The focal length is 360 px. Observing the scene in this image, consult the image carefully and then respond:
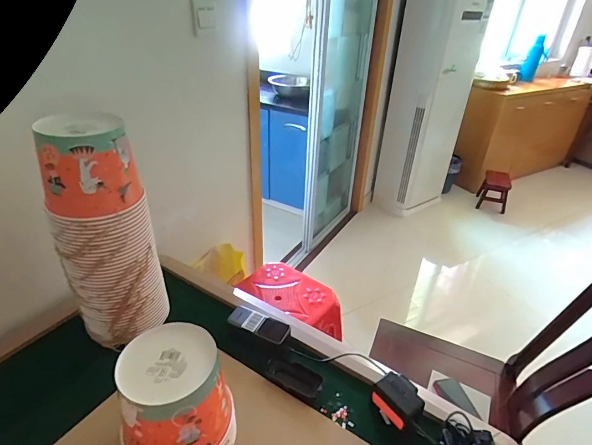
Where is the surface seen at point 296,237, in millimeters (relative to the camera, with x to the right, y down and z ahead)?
(4, 97, 2381)

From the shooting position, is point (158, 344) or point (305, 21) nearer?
point (158, 344)

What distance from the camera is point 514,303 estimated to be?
2.111m

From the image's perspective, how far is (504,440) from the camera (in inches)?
23.71

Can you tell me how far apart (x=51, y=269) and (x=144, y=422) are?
53.5cm

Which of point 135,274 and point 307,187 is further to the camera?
point 307,187

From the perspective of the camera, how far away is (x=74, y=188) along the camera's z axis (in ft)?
1.869

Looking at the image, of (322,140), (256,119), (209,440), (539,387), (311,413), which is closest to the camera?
(209,440)

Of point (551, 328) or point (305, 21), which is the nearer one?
point (551, 328)

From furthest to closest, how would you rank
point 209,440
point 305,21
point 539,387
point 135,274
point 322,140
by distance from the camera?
point 305,21 > point 322,140 > point 539,387 > point 135,274 > point 209,440

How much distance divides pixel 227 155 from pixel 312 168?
86.1cm

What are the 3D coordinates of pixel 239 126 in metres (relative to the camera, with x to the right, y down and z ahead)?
(-0.211, -0.361, 1.356)

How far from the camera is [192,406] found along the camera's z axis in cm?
45.6

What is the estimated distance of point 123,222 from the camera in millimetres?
616

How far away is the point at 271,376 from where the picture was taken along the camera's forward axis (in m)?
0.682

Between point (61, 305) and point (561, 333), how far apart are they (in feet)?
4.196

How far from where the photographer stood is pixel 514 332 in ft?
7.153

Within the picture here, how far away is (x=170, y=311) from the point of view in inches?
32.28

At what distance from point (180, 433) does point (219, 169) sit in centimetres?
104.8

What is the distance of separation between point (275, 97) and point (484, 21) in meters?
1.430

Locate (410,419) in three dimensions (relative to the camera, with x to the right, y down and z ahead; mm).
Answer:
(182, 312, 573)

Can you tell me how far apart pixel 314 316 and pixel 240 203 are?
1.990 feet

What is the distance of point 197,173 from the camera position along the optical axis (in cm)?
137.6
